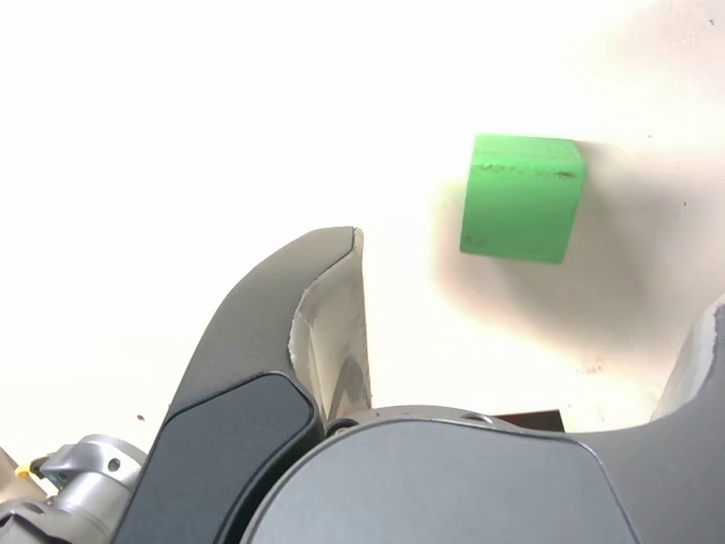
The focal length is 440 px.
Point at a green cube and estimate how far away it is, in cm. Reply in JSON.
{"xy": [521, 198], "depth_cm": 16.2}
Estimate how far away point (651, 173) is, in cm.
18.2
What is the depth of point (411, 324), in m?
0.25
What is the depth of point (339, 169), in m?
0.22
